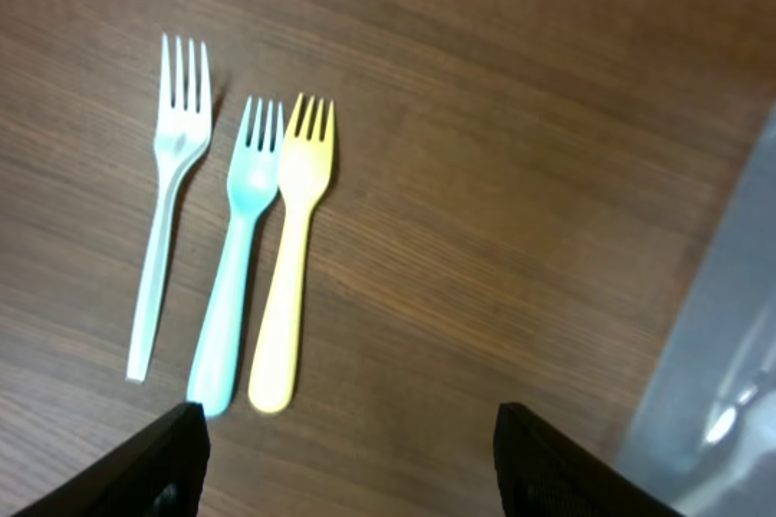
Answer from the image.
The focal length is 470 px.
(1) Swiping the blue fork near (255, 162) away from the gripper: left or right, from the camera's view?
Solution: left
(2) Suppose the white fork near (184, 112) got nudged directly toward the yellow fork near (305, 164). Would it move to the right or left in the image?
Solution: right
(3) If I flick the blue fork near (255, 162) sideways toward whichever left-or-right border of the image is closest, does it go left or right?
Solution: left
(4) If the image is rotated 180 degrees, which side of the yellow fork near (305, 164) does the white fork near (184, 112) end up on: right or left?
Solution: right
